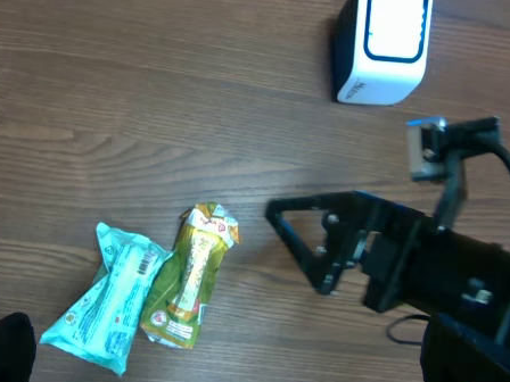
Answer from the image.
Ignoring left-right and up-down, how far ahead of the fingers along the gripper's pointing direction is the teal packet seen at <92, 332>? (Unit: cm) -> approx. 17.8 cm
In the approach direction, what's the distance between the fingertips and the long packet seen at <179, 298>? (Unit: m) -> approx. 0.203 m
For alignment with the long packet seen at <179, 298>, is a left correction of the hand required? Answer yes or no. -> yes
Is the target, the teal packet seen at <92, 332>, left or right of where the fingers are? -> left
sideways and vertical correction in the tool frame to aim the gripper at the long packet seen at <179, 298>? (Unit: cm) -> left: 4.1 cm, down: 16.0 cm
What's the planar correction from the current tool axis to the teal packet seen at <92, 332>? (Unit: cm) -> left: 11.8 cm, down: 17.9 cm
